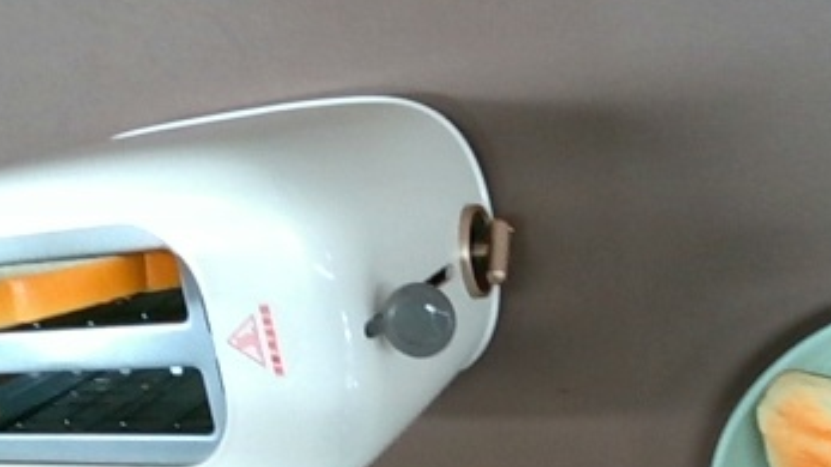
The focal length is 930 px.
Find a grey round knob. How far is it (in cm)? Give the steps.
Position in the image: (417, 319)
Edge pixels: (386, 303), (450, 335)
Size in pixels = √((450 − 386)² + (335 − 303)²) = 72 px
Real size ≈ 2.2 cm
Depth = focal length × real size / size in pixels = 930 × 2.2 / 72 = 28.4 cm
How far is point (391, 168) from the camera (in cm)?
33.4
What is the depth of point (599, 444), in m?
0.438
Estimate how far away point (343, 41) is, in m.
0.420
